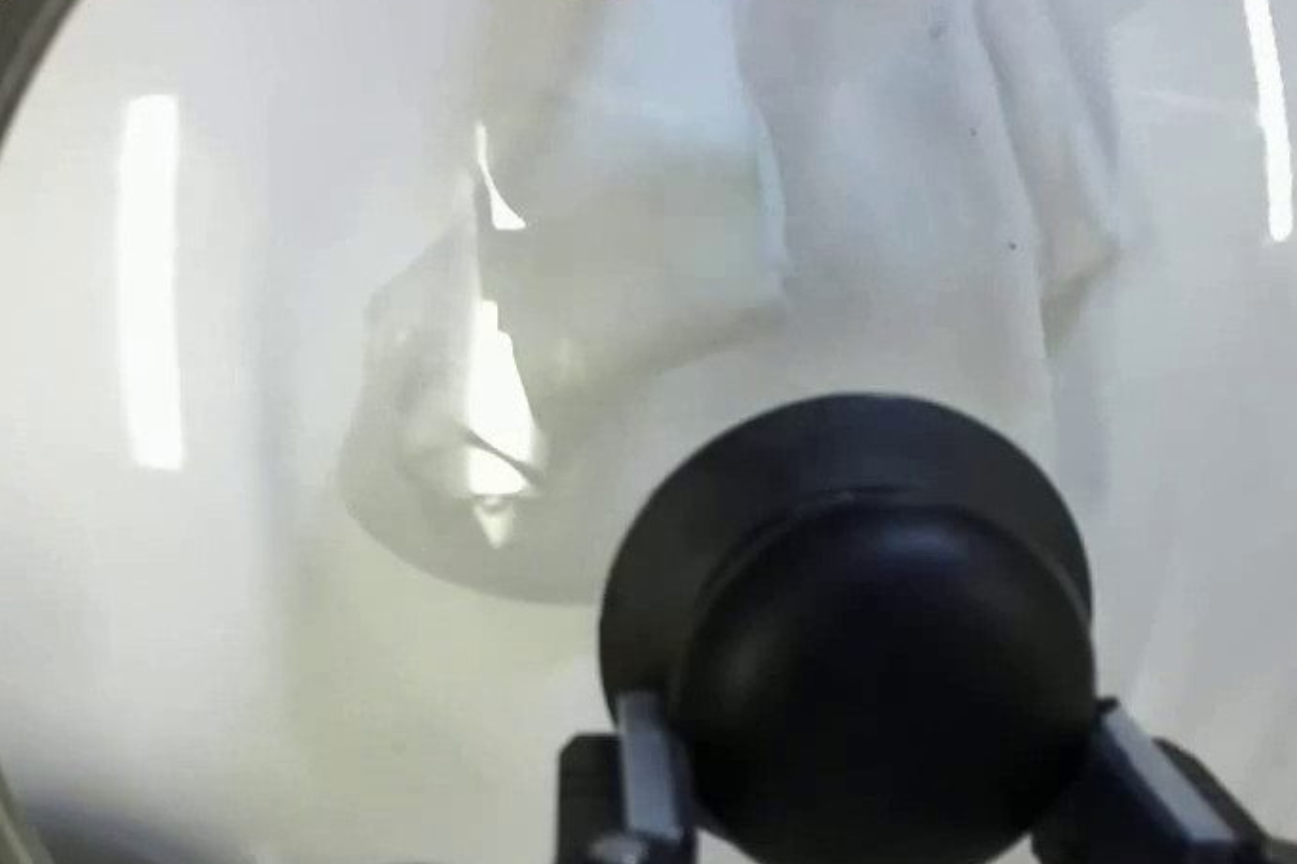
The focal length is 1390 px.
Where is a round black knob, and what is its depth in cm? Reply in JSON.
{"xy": [878, 694], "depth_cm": 15.1}
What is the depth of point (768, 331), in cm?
32.1
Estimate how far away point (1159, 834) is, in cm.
13.8
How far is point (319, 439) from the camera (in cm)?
33.0
